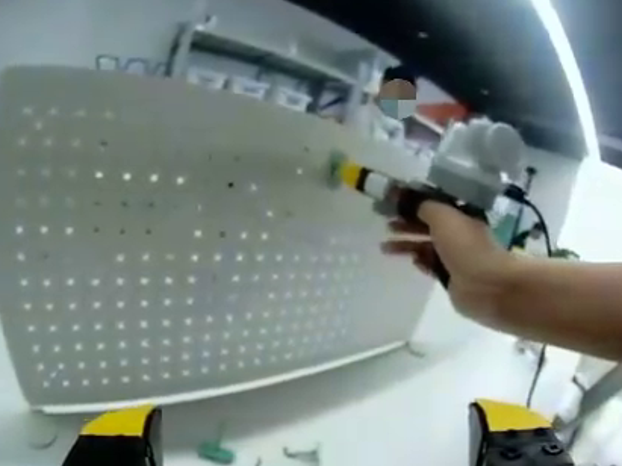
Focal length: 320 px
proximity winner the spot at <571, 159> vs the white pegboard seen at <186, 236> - The white pegboard seen at <186, 236>.
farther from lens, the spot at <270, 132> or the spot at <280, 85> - The spot at <280, 85>.
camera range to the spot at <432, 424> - 41 cm.
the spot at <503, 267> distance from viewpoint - 20 cm.
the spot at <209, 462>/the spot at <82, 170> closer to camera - The spot at <82, 170>.
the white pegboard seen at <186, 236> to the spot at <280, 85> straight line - 283 cm.
